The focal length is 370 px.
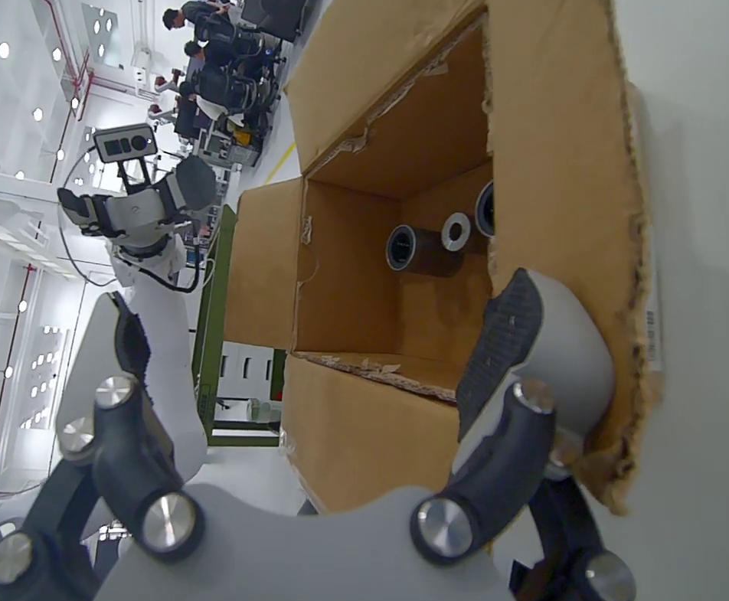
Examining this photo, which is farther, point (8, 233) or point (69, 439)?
point (8, 233)

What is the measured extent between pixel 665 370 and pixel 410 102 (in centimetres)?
27.8

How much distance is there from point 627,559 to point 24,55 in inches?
306.46

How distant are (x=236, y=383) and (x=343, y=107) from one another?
2.025 metres

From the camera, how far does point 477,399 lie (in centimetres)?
9.2

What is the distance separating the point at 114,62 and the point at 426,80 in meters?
8.027

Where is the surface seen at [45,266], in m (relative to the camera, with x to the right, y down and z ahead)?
(-6.005, -0.594, 6.020)

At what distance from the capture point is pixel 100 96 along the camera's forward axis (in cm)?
573.5

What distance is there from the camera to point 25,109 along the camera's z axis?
493.4 cm

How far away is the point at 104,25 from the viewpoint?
5107 mm

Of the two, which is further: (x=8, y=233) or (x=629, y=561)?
(x=8, y=233)

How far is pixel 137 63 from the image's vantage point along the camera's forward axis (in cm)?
537.9

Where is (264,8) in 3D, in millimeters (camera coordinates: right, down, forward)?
(-1006, -2957, 3308)

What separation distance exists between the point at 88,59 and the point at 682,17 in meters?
8.310

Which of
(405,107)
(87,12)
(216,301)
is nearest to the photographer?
(405,107)

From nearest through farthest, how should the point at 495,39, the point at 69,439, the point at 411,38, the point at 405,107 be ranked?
1. the point at 69,439
2. the point at 495,39
3. the point at 411,38
4. the point at 405,107

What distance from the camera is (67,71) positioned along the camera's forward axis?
5326mm

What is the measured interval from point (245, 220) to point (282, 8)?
4067 mm

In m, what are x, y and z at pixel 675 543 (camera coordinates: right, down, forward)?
(0.202, 0.158, 0.244)

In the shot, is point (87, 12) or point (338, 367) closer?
point (338, 367)

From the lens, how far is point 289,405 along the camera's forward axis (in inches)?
16.30

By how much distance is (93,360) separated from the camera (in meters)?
0.085

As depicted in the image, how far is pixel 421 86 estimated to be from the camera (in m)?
0.283
